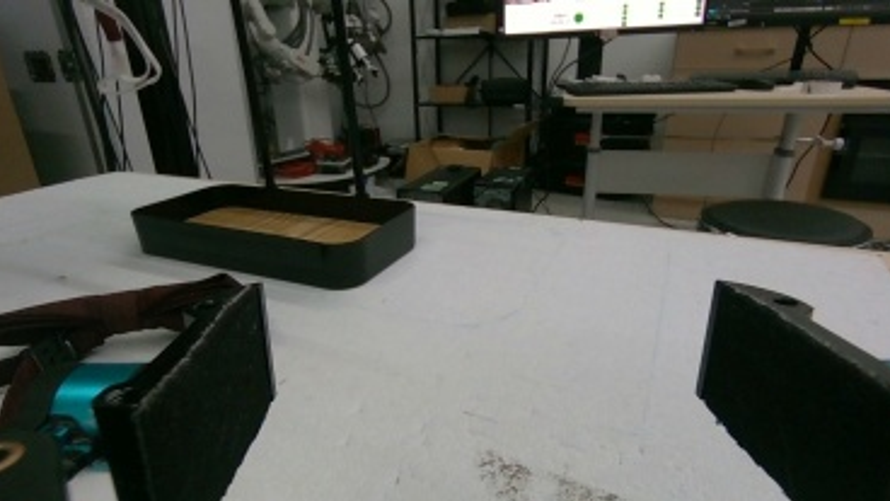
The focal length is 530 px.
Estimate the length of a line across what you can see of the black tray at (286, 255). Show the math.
True span ≈ 20.0 cm
Edges: (133, 219), (410, 249)
Span in pixels = √((410 - 133)² + (249 - 219)²) = 279 px
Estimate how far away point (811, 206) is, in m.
1.189
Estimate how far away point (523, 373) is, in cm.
23.8
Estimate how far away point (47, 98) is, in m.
1.976
